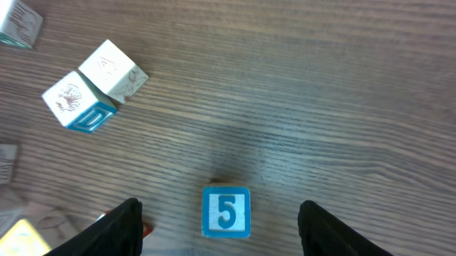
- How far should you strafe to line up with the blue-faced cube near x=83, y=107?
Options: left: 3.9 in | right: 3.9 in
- left: 3.9 in
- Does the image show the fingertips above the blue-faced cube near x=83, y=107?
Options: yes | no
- no
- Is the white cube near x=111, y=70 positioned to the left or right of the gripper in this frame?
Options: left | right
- left
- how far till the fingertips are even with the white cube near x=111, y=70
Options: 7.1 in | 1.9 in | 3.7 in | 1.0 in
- 3.7 in
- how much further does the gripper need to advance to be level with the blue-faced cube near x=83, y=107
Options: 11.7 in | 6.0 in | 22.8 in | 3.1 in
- 3.1 in
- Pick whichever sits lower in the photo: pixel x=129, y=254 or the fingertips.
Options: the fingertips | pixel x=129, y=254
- pixel x=129, y=254
